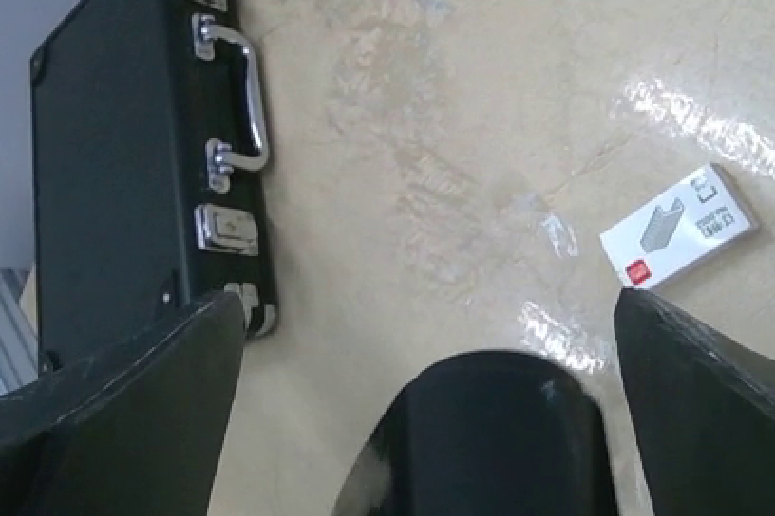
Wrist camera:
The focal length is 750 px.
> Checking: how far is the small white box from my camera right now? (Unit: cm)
around 28.8 centimetres
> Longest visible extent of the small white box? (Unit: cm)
around 5.5 centimetres
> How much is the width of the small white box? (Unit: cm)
around 3.0 centimetres
